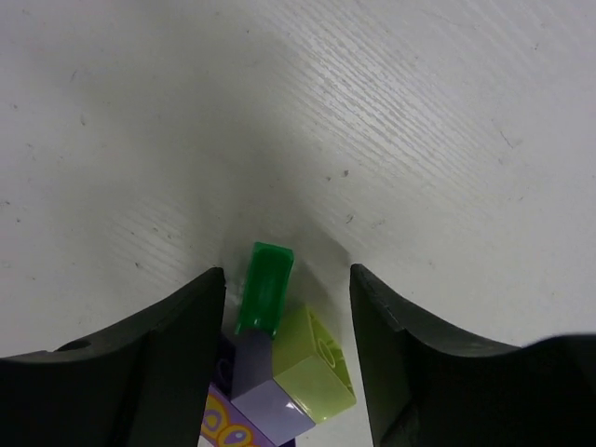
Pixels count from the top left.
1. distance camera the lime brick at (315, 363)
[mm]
138
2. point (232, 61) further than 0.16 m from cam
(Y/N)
N
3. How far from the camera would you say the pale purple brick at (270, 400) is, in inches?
5.6
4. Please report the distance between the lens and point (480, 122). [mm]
143
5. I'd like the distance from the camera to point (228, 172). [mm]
139
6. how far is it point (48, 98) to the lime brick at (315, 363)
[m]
0.133
